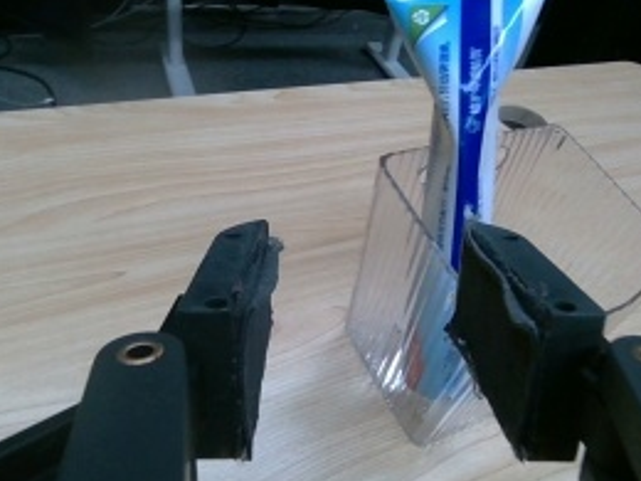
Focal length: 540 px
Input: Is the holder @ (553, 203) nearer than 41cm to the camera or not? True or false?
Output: True
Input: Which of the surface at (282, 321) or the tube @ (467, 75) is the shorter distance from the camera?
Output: The tube @ (467, 75)
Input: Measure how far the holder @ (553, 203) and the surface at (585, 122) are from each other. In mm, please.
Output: Around 286mm
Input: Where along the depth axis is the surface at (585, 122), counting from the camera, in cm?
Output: Around 51.4cm
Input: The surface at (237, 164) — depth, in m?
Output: Around 0.390m
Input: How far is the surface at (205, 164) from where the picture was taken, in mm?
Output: Around 385mm
